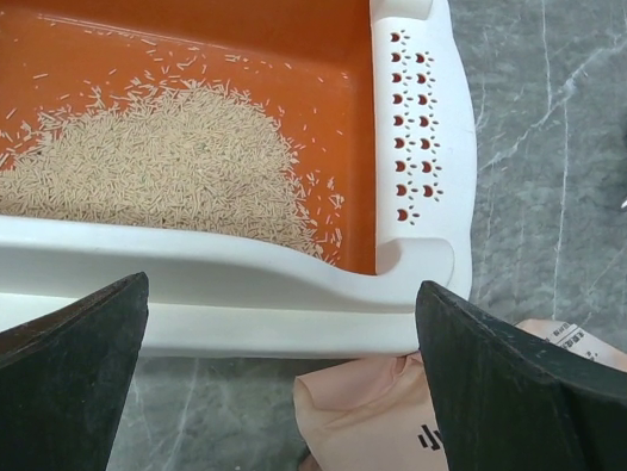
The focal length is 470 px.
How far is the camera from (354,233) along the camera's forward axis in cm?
36.9

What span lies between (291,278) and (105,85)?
24.8cm

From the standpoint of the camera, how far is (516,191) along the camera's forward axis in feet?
1.45

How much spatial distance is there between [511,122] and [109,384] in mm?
452

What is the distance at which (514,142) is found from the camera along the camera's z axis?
0.46 meters

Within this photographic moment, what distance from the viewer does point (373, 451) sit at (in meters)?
0.22

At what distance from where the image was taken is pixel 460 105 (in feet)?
1.01

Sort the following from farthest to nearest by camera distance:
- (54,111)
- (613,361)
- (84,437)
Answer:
(54,111) > (613,361) > (84,437)

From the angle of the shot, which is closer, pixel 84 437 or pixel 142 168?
pixel 84 437

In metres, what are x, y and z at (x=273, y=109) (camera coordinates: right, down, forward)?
(-0.033, -0.105, 0.385)

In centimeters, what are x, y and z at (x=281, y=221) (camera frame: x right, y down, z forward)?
(-2.4, -1.1, 35.6)

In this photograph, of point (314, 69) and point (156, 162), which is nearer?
point (156, 162)

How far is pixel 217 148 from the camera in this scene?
357 millimetres

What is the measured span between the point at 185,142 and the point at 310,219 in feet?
0.37

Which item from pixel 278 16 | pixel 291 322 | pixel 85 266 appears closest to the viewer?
pixel 85 266

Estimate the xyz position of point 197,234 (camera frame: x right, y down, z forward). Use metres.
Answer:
(-0.049, -0.001, 0.197)

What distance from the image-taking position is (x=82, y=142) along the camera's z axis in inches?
13.18

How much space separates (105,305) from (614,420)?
0.348ft

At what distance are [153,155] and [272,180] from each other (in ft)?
0.30

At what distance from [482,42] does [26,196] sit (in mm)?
445

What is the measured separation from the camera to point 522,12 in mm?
514

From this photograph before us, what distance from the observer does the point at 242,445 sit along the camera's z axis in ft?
1.04
